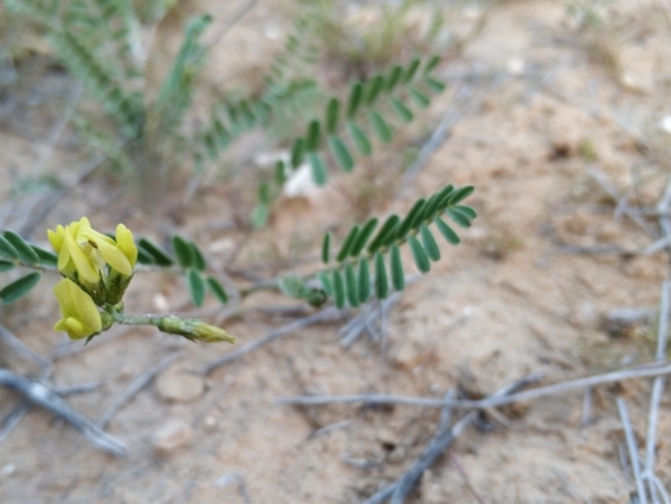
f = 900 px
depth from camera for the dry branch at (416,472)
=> 28.0 centimetres
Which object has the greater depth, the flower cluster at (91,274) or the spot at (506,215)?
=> The spot at (506,215)
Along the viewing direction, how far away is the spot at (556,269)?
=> 33.7 centimetres
